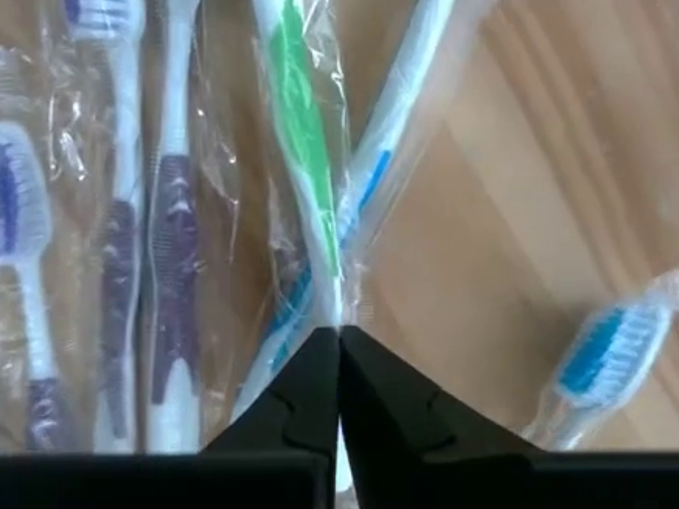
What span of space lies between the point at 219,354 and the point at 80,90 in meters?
0.072

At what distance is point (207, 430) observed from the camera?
0.436 feet

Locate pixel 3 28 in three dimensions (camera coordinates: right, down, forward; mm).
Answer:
(-76, -51, 107)

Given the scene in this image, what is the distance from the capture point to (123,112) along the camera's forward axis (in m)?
0.112

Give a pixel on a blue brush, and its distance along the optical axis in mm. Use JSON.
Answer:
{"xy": [401, 110], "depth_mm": 117}

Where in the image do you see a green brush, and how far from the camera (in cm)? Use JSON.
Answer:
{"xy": [294, 86], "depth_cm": 11.2}

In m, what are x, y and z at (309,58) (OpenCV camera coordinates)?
(-0.007, -0.045, 0.114)

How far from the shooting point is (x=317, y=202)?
118 millimetres

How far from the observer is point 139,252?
0.120 m

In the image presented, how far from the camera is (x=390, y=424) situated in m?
0.066

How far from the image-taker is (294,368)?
0.081 metres

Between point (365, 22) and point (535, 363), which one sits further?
point (535, 363)

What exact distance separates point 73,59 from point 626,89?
12.6 centimetres

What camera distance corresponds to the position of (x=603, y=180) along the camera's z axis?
0.408 feet

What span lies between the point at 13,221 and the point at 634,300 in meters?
0.153

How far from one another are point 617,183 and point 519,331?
42 mm

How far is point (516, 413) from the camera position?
0.137 meters
